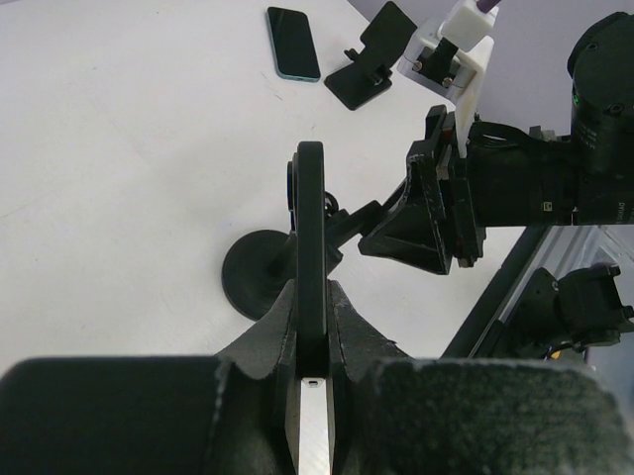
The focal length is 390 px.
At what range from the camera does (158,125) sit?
0.481m

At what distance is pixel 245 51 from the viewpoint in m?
0.579

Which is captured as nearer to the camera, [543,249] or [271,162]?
[271,162]

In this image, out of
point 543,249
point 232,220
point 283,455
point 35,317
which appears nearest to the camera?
point 283,455

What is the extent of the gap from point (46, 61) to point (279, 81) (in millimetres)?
295

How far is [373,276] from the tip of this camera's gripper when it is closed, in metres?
0.362

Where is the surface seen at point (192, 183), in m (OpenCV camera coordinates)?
(-0.152, -0.072, 0.466)

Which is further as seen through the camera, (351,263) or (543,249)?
(543,249)

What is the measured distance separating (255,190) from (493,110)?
0.497 metres

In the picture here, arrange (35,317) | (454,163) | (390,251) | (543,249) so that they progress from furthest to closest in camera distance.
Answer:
(543,249) → (35,317) → (390,251) → (454,163)

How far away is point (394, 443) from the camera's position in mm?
31

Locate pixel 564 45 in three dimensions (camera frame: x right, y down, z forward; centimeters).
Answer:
(37.7, -30.7, 59.3)

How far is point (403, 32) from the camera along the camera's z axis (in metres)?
0.551

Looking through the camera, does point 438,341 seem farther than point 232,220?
Yes

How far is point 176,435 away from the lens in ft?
0.099

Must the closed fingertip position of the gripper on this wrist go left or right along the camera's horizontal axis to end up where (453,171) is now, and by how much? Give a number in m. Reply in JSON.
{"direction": "right", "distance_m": 0.080}

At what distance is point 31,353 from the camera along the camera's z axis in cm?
34.6

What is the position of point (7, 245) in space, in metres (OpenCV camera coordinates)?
(-0.303, 0.002, 0.373)

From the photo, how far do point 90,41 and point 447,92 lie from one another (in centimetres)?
49.2

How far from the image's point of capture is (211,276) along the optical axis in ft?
1.411

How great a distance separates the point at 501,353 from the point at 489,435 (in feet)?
1.817

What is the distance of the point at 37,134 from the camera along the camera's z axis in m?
0.425

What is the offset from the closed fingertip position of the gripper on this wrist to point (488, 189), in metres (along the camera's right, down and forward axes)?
(0.108, -0.051, 0.093)

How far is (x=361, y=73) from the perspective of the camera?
24.87 inches

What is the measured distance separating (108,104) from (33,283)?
0.232 m

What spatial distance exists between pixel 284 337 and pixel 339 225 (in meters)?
0.205

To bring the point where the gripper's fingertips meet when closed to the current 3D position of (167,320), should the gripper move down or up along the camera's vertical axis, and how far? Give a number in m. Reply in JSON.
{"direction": "down", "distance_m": 0.061}
